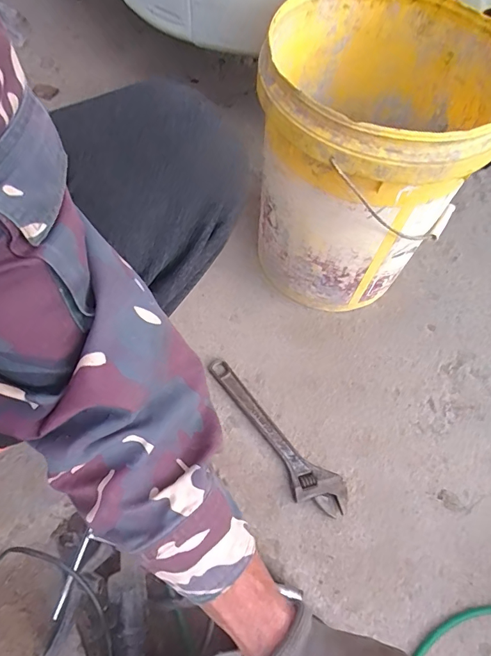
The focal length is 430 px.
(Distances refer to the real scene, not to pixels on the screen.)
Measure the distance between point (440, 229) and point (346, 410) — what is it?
29.6 cm

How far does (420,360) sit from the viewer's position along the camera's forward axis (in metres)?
0.700

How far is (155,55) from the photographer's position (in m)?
1.080

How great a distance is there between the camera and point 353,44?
0.619 meters

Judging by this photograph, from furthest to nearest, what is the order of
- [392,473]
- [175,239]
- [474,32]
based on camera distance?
[392,473]
[474,32]
[175,239]

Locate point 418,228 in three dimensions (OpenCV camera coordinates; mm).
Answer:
(224, -128, 554)

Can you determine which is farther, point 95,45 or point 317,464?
point 95,45

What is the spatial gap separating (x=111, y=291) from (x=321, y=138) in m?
0.295

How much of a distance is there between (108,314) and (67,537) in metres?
0.443

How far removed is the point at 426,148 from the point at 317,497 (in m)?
0.447

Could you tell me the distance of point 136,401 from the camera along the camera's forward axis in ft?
0.910

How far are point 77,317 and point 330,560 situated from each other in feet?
1.568

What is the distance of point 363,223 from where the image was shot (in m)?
0.534

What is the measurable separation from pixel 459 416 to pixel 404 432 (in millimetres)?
97

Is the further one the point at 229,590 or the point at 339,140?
the point at 339,140

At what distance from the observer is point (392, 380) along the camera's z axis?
0.686 meters

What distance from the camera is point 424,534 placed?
1.884 ft

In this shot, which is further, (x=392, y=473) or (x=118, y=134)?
(x=392, y=473)

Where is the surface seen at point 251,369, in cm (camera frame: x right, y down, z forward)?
(1.0, 6.8, 68.8)

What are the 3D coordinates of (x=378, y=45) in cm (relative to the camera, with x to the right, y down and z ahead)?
(18.5, -39.3, 60.9)

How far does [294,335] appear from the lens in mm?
718

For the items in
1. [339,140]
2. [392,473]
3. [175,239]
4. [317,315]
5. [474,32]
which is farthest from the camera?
[317,315]

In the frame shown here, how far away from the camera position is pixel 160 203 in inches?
12.10
